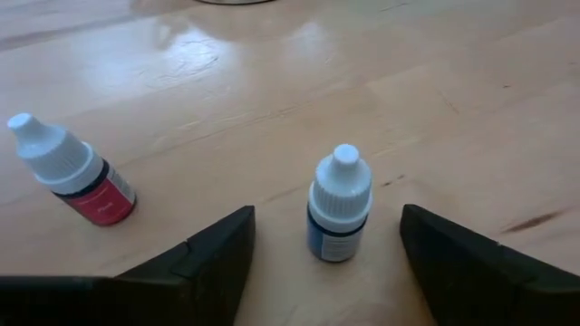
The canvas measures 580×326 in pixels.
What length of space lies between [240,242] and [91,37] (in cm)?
19.7

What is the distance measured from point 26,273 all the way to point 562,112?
0.764 ft

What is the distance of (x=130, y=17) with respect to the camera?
0.21 metres

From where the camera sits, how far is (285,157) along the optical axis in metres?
0.13

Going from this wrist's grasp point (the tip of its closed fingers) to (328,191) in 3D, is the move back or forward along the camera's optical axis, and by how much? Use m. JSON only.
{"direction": "back", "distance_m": 0.034}

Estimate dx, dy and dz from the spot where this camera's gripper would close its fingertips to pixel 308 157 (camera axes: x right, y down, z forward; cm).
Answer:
(-0.3, -2.3, 1.8)

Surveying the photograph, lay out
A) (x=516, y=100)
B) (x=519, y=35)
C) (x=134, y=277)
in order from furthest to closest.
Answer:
(x=519, y=35)
(x=516, y=100)
(x=134, y=277)

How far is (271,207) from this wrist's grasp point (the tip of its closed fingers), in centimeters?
1.9

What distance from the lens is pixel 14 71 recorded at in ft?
0.57

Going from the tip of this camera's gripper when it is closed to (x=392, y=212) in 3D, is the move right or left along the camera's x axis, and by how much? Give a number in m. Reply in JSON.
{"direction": "right", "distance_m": 0.028}

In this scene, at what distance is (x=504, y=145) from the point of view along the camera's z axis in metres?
0.13

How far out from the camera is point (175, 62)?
17.5cm

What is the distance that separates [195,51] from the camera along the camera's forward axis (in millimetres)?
181

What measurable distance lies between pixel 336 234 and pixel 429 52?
0.465 feet

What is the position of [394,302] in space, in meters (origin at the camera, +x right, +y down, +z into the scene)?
(0.032, 0.043, 0.092)

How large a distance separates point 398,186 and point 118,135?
13.0cm

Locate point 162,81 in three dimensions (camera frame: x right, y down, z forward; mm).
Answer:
(-73, -48, 164)

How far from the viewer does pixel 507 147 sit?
12.7 cm

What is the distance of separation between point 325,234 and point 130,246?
0.237 feet

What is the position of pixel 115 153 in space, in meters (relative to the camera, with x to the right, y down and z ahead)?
(-0.081, -0.006, 0.133)

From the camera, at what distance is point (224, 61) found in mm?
174

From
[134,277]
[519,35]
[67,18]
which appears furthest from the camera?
[67,18]

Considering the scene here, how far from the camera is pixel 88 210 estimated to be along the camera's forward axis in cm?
10.1

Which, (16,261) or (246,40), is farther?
(246,40)

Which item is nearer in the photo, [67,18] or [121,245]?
[121,245]

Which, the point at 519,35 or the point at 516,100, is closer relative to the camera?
the point at 516,100

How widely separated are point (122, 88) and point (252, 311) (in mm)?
139
